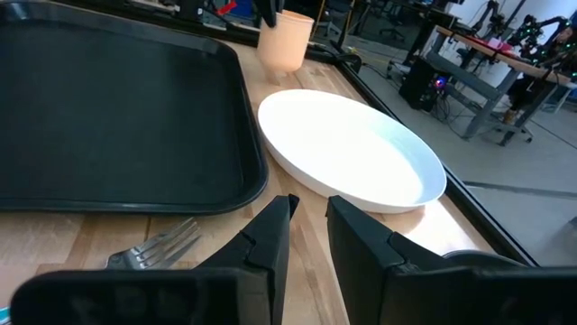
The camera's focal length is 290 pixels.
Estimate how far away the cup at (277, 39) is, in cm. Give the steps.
True span ≈ 8.0 cm
Opposite edges: (260, 35), (305, 47)
Span in the image = √((305 - 260)² + (47 - 35)²) = 47 px
Distance from the camera = focal length · true span / span in the image = 290 · 8.0 / 47 = 49.4 cm
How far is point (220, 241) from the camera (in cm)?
24.6
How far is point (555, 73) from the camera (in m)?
2.97
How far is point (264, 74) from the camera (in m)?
0.57
